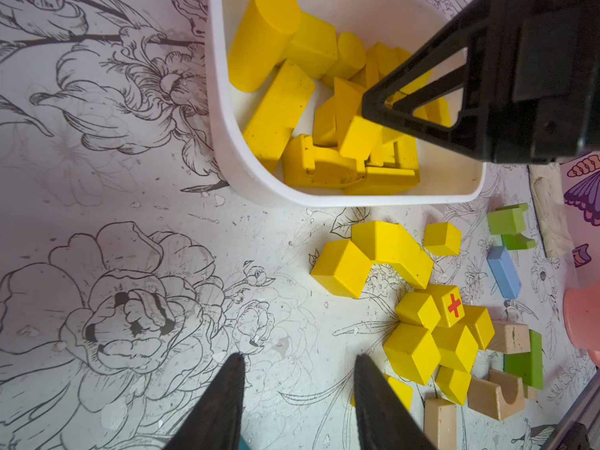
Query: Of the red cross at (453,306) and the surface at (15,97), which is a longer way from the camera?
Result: the red cross at (453,306)
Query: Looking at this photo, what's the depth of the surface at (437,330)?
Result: 10.3 in
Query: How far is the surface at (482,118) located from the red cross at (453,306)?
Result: 7.3 in
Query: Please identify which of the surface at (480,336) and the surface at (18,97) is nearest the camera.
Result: the surface at (18,97)
